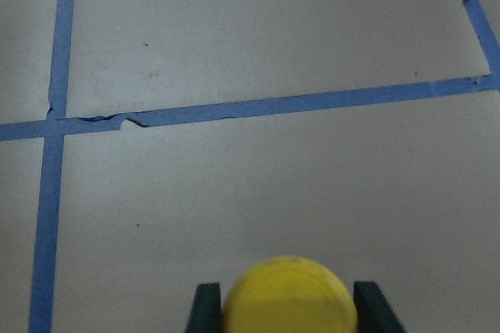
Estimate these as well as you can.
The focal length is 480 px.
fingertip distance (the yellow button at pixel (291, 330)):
2.6cm
